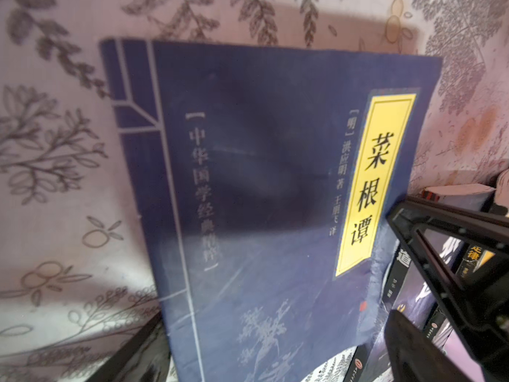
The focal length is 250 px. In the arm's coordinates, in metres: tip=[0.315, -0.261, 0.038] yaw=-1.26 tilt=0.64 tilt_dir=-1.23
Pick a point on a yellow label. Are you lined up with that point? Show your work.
Yellow label: at (389, 109)
Where the gripper would land if lowered straight down: (256, 284)
Error right in the image ≈ 0.075 m
Error up in the image ≈ 0.063 m
Image right, in the arm's axes = (cos(yaw), sin(yaw)) = (cos(-1.26), sin(-1.26)) = (0.306, -0.952)
Image up, in the arm's axes = (-sin(yaw), cos(yaw)) = (0.952, 0.306)
Move = error right · image right + error up · image up = 0.075 · (0.306, -0.952) + 0.063 · (0.952, 0.306) = (0.083, -0.052) m
Target = tip + move = (0.315, -0.261) + (0.083, -0.052) = (0.398, -0.313) m
Distance to move = √(0.083² + (-0.052)²) = 0.098 m
Lined up (within 0.02 m)? 0.098 ≥ 0.02, so no
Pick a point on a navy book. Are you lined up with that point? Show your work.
Navy book: at (269, 139)
Where the gripper would land if lowered straight down: (256, 284)
Error right in the image ≈ 0.009 m
Error up in the image ≈ 0.060 m
Image right, in the arm's axes = (cos(yaw), sin(yaw)) = (cos(-1.26), sin(-1.26)) = (0.306, -0.952)
Image up, in the arm's axes = (-sin(yaw), cos(yaw)) = (0.952, 0.306)
Move = error right · image right + error up · image up = 0.009 · (0.306, -0.952) + 0.060 · (0.952, 0.306) = (0.060, 0.010) m
Target = tip + move = (0.315, -0.261) + (0.060, 0.010) = (0.375, -0.251) m
Distance to move = √(0.060² + 0.010²) = 0.061 m
Lined up (within 0.02 m)? 0.061 ≥ 0.02, so no
